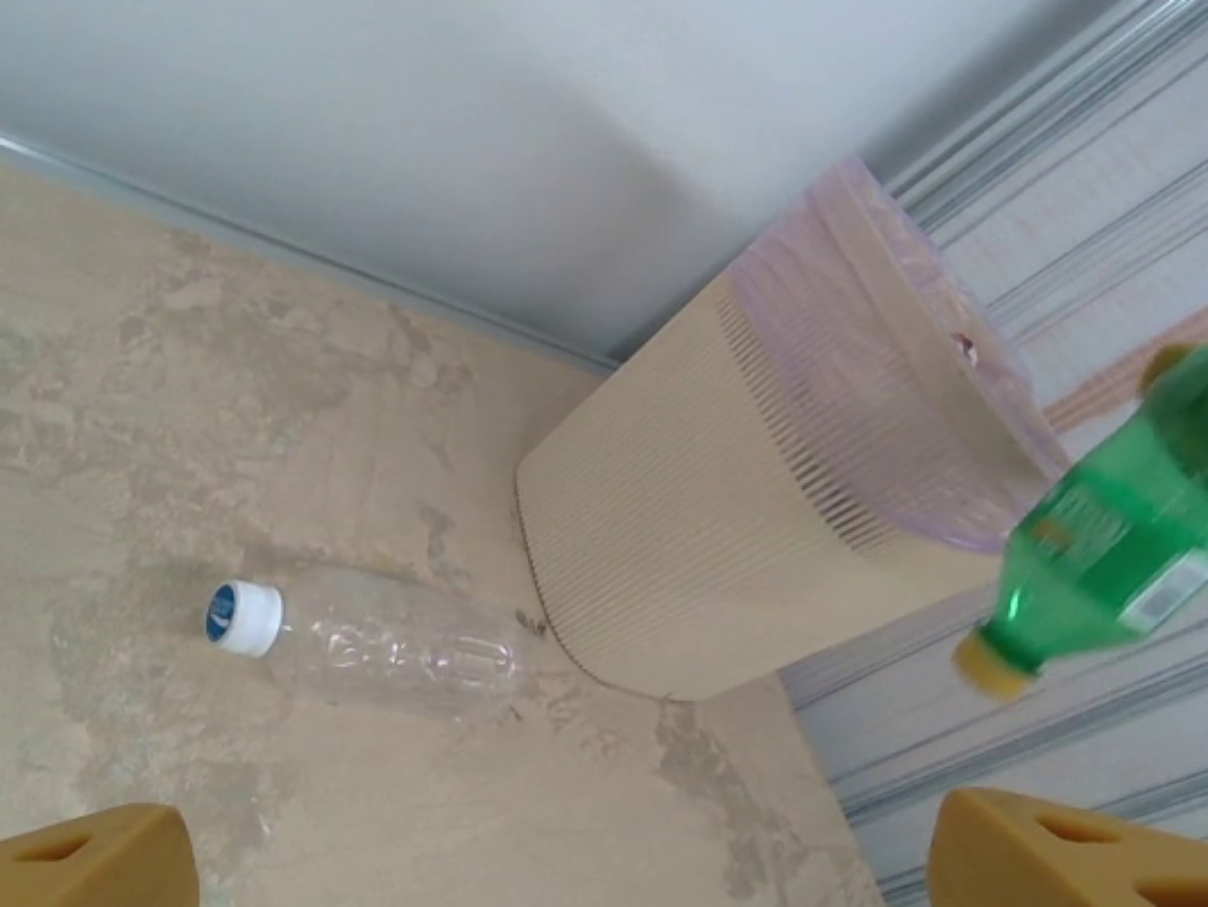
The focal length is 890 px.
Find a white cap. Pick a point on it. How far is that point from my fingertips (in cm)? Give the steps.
Where the fingertips would meet: at (553, 833), depth ≈ 9.4 cm
White cap: at (245, 613), depth ≈ 37.0 cm
Ahead = object depth - fingertip depth = 37.0 - 9.4 = 27.6 cm
Right of the fingertips ≈ -12.7 cm
Down from the fingertips ≈ 0.9 cm
Total distance = √(ahead² + right² + down²) = √(27.6² + (-12.7)² + 0.9²) = 30.4 cm
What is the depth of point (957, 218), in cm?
81.3
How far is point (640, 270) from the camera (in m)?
0.904
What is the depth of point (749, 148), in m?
0.802
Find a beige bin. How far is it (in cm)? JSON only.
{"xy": [764, 493], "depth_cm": 47.9}
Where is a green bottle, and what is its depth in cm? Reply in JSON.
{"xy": [1157, 511], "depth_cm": 32.0}
